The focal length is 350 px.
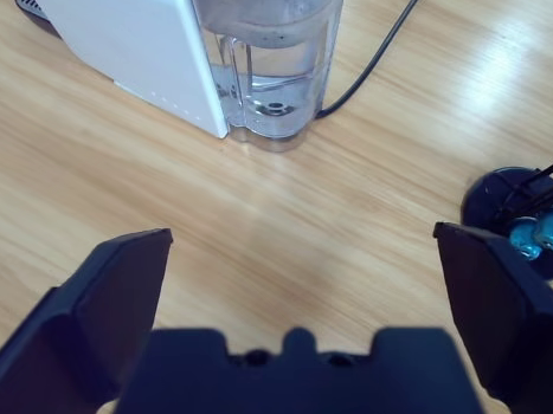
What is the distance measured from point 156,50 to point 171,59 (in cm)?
1.1

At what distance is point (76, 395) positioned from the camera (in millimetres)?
76

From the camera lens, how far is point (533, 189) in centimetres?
30.9

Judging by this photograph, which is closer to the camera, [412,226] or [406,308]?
[406,308]

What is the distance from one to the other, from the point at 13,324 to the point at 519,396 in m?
0.352

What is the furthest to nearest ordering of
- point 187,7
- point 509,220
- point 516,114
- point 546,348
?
1. point 516,114
2. point 509,220
3. point 187,7
4. point 546,348

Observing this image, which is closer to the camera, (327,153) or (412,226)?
(412,226)

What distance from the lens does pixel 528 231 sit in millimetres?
264

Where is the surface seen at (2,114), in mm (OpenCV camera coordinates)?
(-261, -88, 365)

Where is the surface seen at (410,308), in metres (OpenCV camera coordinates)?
(0.115, 0.087, 0.288)

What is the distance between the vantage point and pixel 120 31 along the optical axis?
278mm

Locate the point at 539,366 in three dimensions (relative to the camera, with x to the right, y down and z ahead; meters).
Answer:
(0.055, 0.033, 0.066)

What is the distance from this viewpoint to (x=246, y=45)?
22.8 cm

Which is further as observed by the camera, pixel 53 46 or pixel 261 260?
pixel 53 46

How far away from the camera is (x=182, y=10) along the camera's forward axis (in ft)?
0.721

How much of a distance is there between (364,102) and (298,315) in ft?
0.722

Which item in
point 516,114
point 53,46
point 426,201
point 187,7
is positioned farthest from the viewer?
point 53,46

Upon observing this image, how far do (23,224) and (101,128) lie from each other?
0.110 meters

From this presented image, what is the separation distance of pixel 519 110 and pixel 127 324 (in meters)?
0.411

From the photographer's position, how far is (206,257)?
30.9 cm

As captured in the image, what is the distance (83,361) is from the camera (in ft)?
0.252

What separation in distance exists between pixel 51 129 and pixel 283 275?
260 millimetres

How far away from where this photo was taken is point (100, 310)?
8.2 centimetres
